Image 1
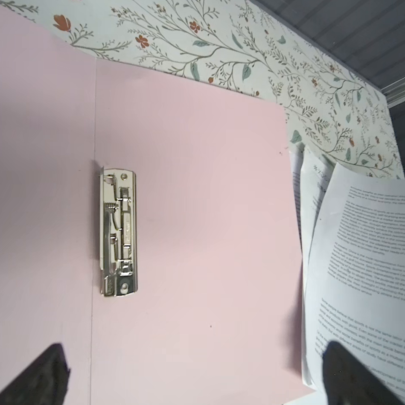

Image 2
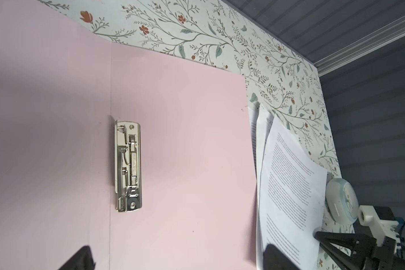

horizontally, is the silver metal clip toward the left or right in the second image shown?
Left.
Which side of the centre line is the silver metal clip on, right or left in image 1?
Left.
